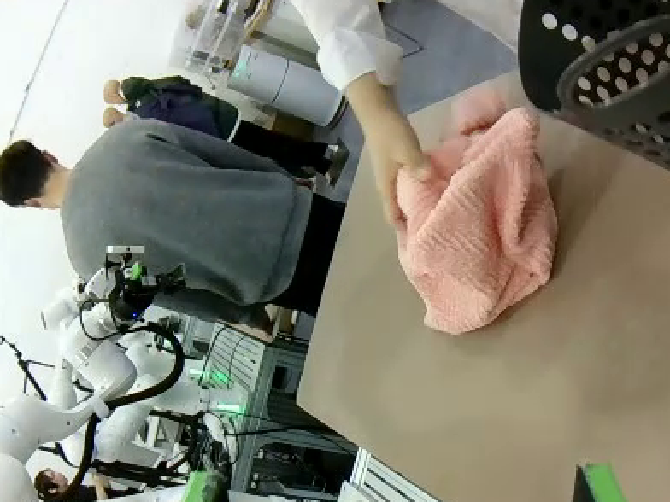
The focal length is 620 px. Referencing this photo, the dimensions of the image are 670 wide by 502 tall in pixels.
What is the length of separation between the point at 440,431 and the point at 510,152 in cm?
35.9

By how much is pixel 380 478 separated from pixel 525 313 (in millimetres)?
595

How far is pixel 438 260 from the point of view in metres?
0.680

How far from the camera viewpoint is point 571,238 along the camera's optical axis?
634mm

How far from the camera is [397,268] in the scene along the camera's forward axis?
1.006 m

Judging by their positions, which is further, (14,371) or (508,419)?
(14,371)

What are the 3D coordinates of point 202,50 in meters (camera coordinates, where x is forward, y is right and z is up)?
(4.278, -0.970, 1.470)

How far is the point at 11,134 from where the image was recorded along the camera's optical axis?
3837 mm

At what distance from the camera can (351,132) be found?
168.92 inches

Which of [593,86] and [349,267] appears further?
[349,267]

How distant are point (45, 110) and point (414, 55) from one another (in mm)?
2525

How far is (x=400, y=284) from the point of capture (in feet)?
3.190

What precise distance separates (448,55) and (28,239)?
2926mm

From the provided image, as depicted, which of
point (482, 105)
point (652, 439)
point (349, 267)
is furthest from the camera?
point (349, 267)

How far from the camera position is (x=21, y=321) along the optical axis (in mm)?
3833

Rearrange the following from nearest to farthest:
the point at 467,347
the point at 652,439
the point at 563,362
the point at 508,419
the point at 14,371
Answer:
the point at 652,439 < the point at 563,362 < the point at 508,419 < the point at 467,347 < the point at 14,371

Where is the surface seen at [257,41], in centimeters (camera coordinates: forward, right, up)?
(432.0, -57.7, 153.3)

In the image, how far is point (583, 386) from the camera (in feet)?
1.806

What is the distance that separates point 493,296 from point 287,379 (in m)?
1.601

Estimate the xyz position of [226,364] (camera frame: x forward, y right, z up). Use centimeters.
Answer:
(255.1, -46.3, -47.4)

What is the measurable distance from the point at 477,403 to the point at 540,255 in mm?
196

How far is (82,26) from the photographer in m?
4.024

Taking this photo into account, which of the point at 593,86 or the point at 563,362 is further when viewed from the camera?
the point at 563,362
